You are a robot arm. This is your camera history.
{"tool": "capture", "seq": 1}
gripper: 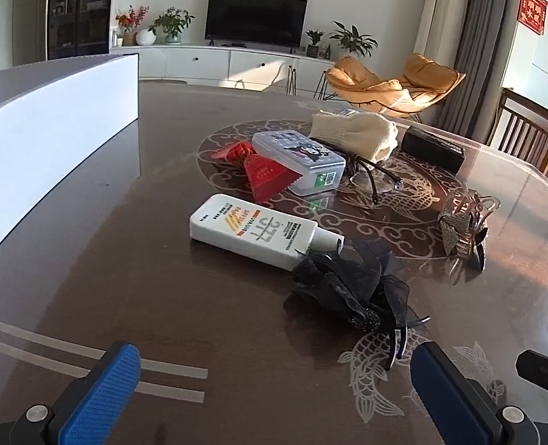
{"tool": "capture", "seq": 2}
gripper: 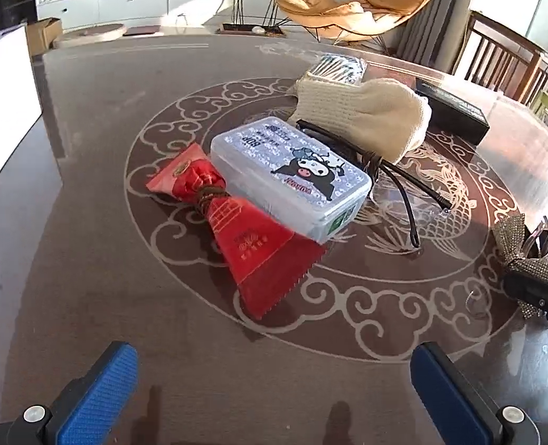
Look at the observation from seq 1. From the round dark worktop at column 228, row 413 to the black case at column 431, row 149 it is 0.49 metres.
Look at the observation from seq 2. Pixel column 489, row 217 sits 0.26 metres from the camera.
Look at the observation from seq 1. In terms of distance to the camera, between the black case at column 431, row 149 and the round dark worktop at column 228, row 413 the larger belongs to the black case.
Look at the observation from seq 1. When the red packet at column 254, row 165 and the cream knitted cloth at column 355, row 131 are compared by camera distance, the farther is the cream knitted cloth.
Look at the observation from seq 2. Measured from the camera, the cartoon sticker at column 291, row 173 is 0.19 metres away.
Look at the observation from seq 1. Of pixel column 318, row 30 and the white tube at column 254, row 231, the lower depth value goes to the white tube at column 254, row 231.
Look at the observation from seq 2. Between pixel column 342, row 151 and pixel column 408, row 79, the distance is 0.34 metres.
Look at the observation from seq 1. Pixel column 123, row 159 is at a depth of 0.34 metres.
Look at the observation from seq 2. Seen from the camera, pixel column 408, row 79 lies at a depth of 0.48 metres.
